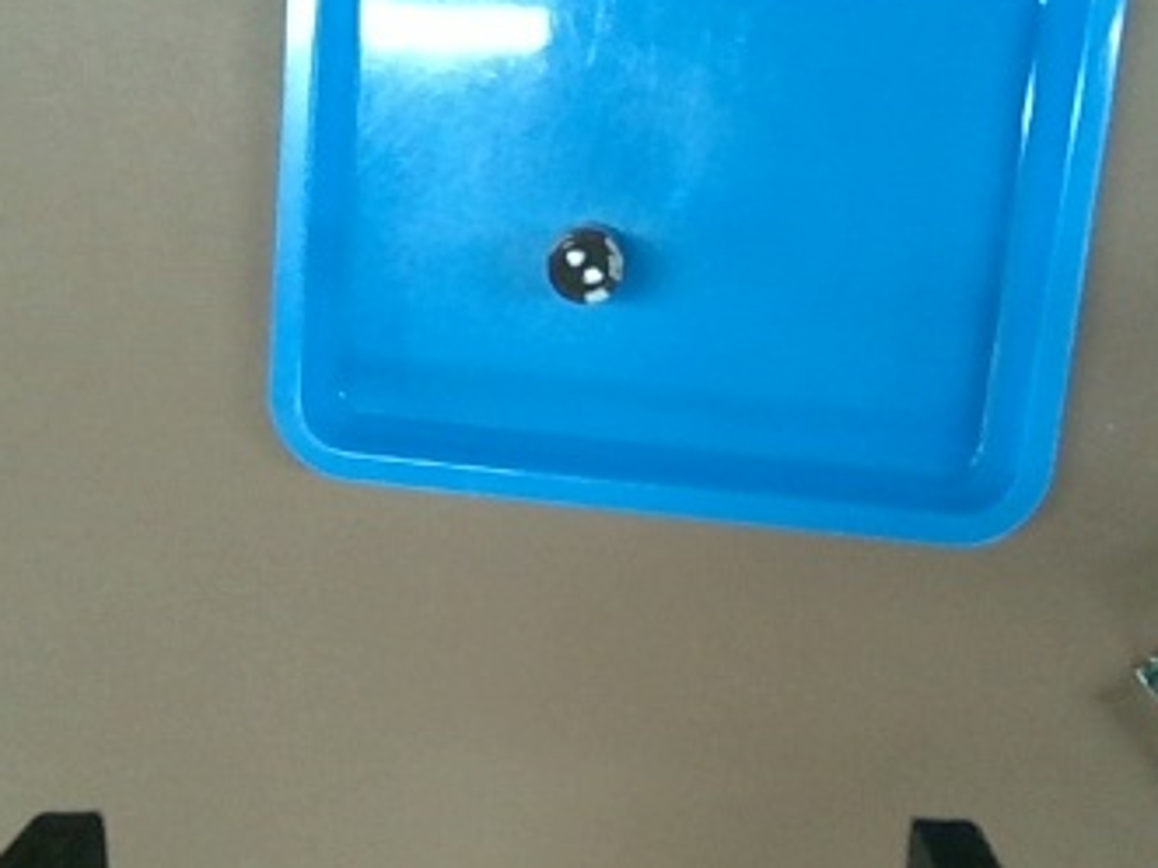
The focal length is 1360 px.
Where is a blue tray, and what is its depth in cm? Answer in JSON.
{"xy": [816, 89], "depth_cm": 57.2}
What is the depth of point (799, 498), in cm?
57.8
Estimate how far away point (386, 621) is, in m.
0.627
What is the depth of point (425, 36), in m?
0.577
